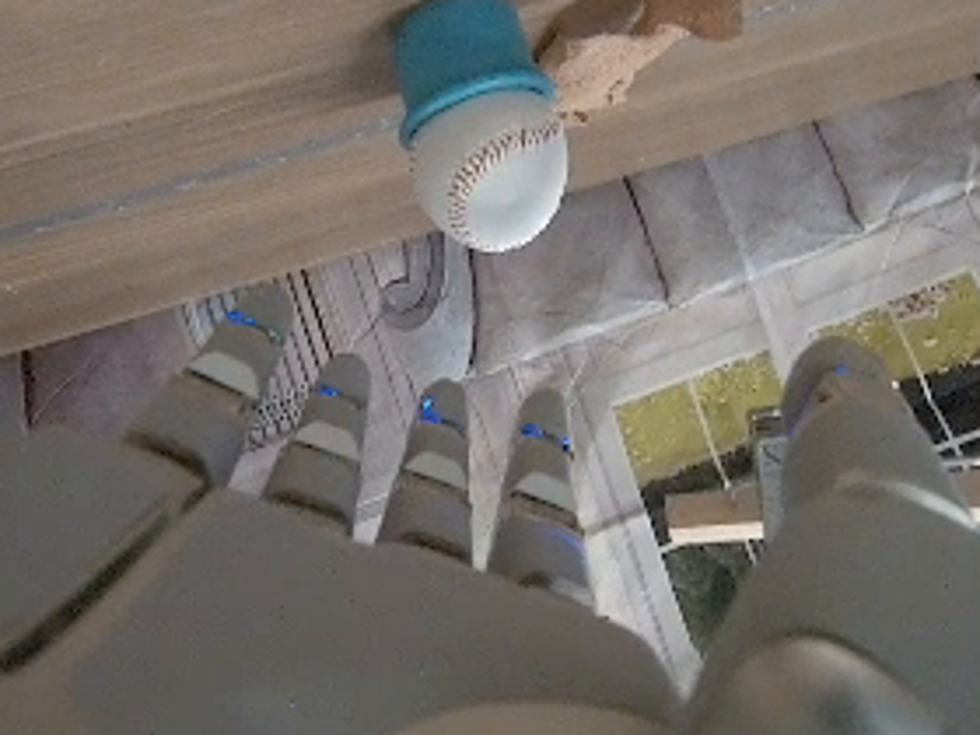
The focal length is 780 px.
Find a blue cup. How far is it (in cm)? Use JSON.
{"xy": [460, 43], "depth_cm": 33.0}
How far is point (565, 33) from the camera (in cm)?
39.4
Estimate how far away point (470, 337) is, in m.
0.722
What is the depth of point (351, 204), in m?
0.561
